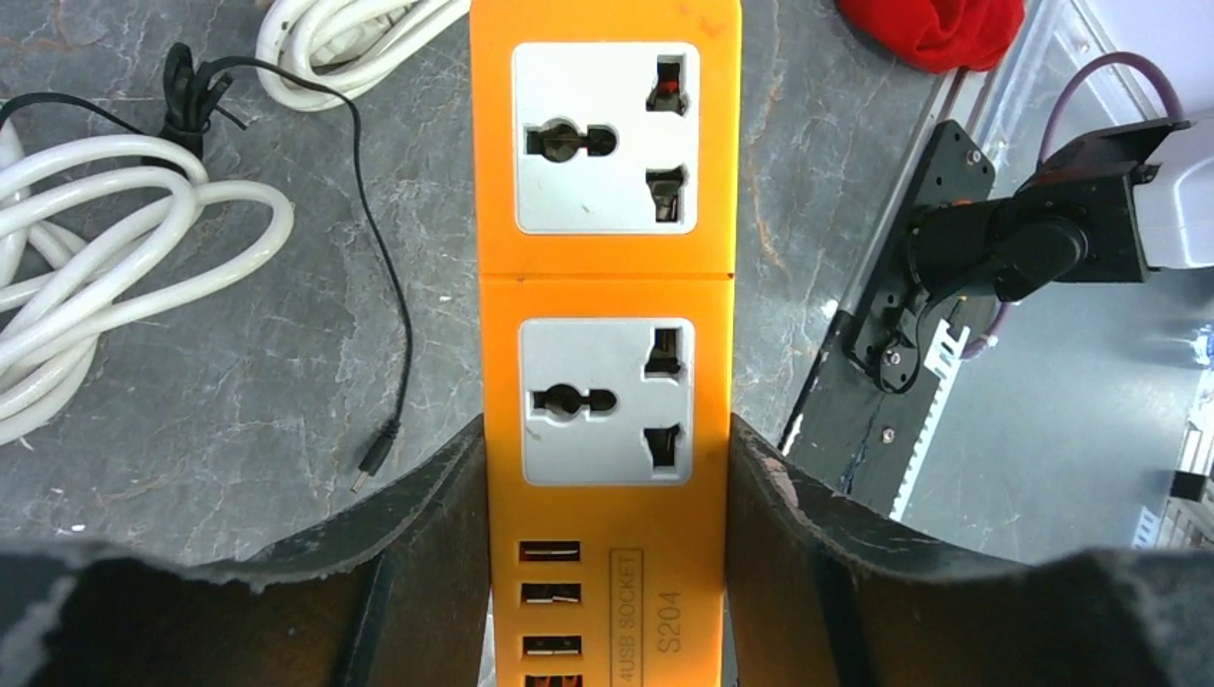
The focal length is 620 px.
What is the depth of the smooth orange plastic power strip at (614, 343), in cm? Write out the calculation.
Real size ~ 4.7 cm
Edges: (483, 343), (730, 343)
Size in pixels = 730 - 483 = 247 px
Depth = focal length * real size / size in pixels = 620 * 4.7 / 247 = 11.8 cm
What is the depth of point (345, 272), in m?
0.273
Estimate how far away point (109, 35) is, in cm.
23.2
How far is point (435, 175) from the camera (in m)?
0.290
